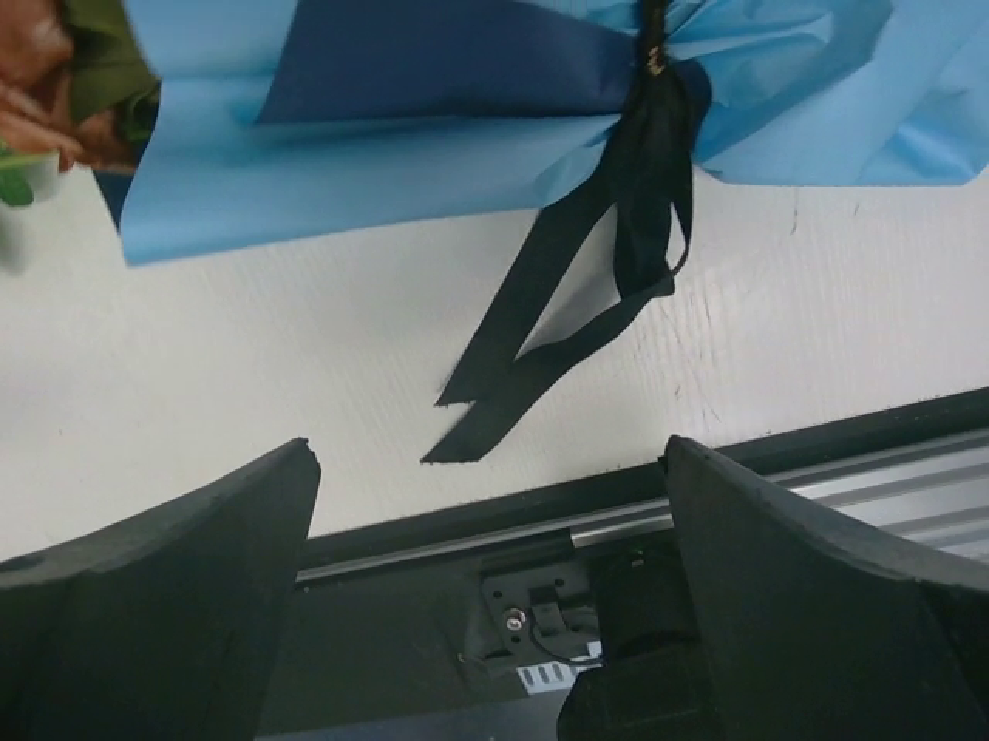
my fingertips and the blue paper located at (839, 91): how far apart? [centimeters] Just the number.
15.0
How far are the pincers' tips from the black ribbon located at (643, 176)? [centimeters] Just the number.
12.5
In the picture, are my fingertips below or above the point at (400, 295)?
below
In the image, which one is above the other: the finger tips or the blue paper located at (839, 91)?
the blue paper located at (839, 91)
